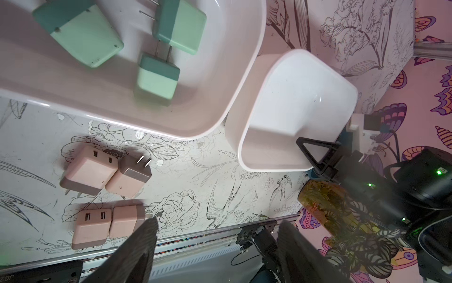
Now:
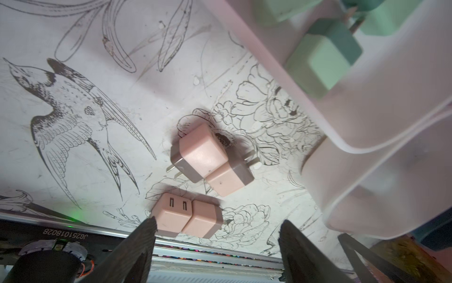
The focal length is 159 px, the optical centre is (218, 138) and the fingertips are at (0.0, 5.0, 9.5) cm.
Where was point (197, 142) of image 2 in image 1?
[78, 164]
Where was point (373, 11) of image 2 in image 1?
[171, 43]
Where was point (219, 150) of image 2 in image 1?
[103, 164]
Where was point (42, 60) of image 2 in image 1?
out of view
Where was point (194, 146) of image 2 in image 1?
[76, 168]
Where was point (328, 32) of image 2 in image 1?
[142, 65]
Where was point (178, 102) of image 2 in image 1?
[52, 137]
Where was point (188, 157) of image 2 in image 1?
[74, 178]
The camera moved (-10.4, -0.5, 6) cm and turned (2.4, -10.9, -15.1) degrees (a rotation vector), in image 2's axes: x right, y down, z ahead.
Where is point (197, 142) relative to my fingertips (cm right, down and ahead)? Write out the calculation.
In image 1: (78, 164)
Lens distortion: small
With the camera's turn undone = (78, 164) rotated by (-2.4, 10.9, 15.1) degrees = (122, 138)
Shift in x = 122 − 197 = -75 px
Pixels from centre = 122 − 218 = -96 px
Depth = (focal length × move right − pixels from centre × move ahead) / shift = (159 × (-10.4) − (-96) × 6) / (-75) = (-1653.6 − (-576)) / (-75) = -1077.6 / (-75) = 14.4 cm
Right of the camera = (x − centre x) × depth / focal length = (197 − 218) × 14.4 / 159 = -1.9 cm
Down from the camera = (y − centre y) × depth / focal length = (142 − 138) × 14.4 / 159 = 0.4 cm
From the fingertips = (right, down, depth) − fingertips = (-1.9, 0.4, 14.4) − (0.0, 5.0, 9.5) = (-1.9, -4.6, 4.9) cm
Between the fingers? no
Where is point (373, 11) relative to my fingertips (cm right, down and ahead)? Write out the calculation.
In image 1: (171, 43)
Lens distortion: small
With the camera's turn undone = (171, 43) rotated by (-2.4, 10.9, 15.1) degrees = (227, 49)
Shift in x = 227 − 373 = -146 px
Pixels from centre = 227 − 218 = 9 px
Depth = (focal length × move right − pixels from centre × move ahead) / shift = (159 × (-10.4) − 9 × 6) / (-146) = (-1653.6 − 54) / (-146) = -1707.6 / (-146) = 11.7 cm
Right of the camera ≈ 11.5 cm
Down from the camera ≈ -8.8 cm
From the fingertips = (right, down, depth) − fingertips = (11.5, -8.8, 11.7) − (0.0, 5.0, 9.5) = (11.5, -13.8, 2.2) cm
Between the fingers? no
